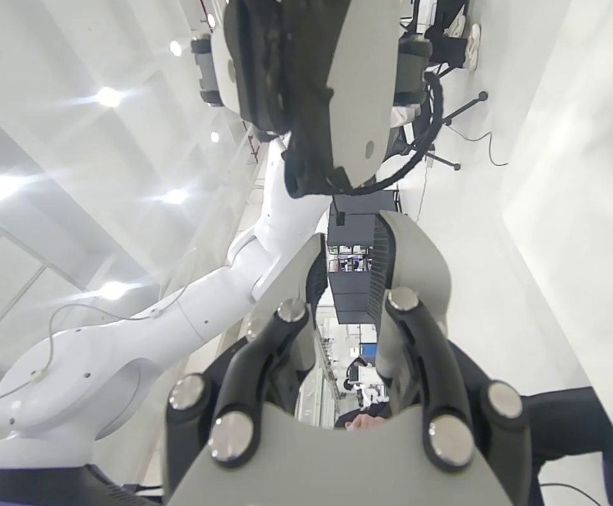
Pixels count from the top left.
distance pixel (425,207) and the ceiling lights near (108,96)
Round it. Reply in plain English. Somewhere around 4.3 meters.
What's the distance from my viewpoint to the ceiling lights near (108,96)? Round it. Reply in plain English. Looks like 3.9 meters.
Would you say pixel (602,368) sits under 0.4 meters away from the camera? Yes
Give the depth of pixel (425,207) relative to the camera. Round it. Reply in plain English. It's 3.6 meters away.
Is pixel (307,348) further back in the scene than pixel (191,140)? No
